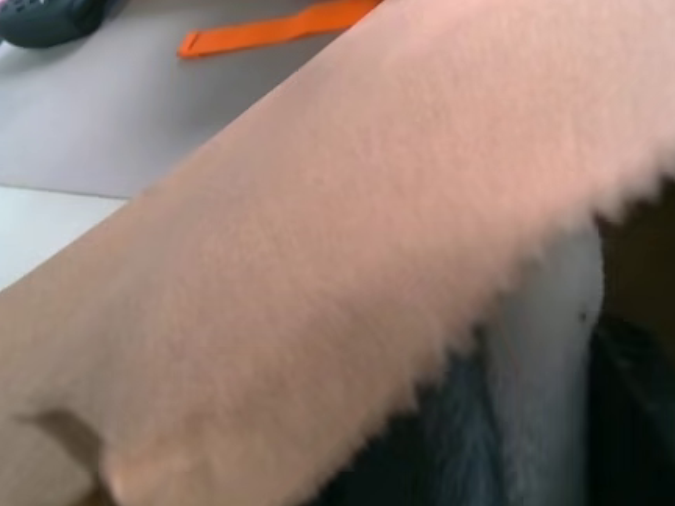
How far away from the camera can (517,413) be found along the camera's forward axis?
66 millimetres

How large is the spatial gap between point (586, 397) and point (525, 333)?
0.039 ft

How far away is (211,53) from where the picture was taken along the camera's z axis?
37.4 cm

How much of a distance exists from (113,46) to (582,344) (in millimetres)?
455

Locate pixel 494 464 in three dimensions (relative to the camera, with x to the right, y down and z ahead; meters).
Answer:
(0.017, 0.023, 0.065)

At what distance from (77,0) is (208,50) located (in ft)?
0.520

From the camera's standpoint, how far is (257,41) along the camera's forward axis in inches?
14.03

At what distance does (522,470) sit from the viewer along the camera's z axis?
0.066m

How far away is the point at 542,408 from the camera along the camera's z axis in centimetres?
6.7

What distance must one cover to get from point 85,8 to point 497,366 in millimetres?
493

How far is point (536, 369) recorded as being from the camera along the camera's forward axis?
0.218 ft

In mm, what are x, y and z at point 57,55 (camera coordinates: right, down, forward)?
(-214, -152, 486)

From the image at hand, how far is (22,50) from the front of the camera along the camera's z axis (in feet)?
1.712

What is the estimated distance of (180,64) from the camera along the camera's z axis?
0.387 metres

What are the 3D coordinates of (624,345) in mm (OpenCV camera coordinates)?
(32, 11, 67)

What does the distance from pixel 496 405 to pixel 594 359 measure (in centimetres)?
1.4

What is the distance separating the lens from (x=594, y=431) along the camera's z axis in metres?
0.069
